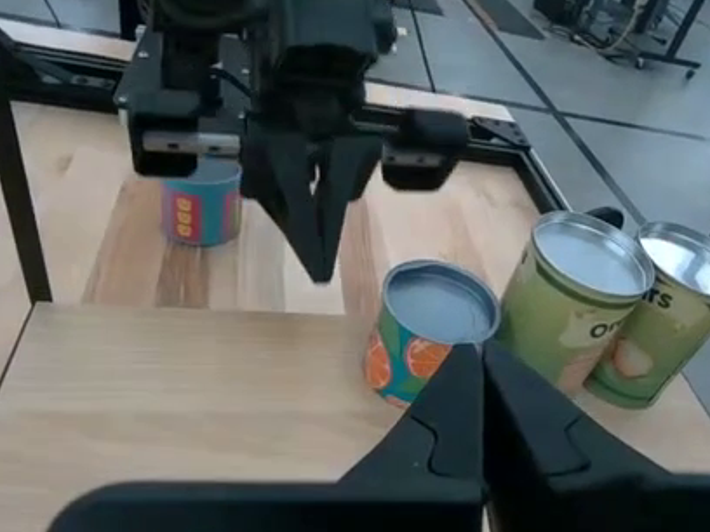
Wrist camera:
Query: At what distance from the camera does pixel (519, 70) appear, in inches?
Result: Roughly 145.2in.
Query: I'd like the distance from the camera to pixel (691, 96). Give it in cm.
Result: Roughly 405.9cm.
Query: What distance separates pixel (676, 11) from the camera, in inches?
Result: Roughly 170.5in.
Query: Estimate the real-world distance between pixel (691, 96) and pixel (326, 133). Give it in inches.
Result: Roughly 185.8in.
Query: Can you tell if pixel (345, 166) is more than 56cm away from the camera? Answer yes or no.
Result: No.
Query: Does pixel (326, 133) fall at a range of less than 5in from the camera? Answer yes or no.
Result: No.
